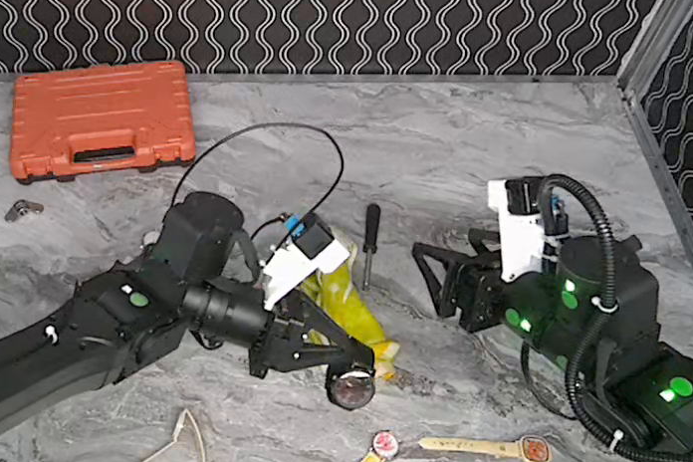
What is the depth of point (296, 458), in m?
0.86
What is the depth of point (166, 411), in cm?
88.4
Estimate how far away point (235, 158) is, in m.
1.13
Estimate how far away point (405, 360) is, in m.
0.93
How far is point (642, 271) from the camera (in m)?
0.55
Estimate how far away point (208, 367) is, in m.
0.91
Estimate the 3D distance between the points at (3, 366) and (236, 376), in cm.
44.8
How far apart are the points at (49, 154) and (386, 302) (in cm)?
51.2
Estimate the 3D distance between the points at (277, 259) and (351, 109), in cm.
56.8
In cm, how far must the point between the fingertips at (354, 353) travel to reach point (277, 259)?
12.7
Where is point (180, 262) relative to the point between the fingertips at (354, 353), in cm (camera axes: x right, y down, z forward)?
-16.1, -10.0, -8.3
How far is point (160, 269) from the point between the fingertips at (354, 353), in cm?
21.3
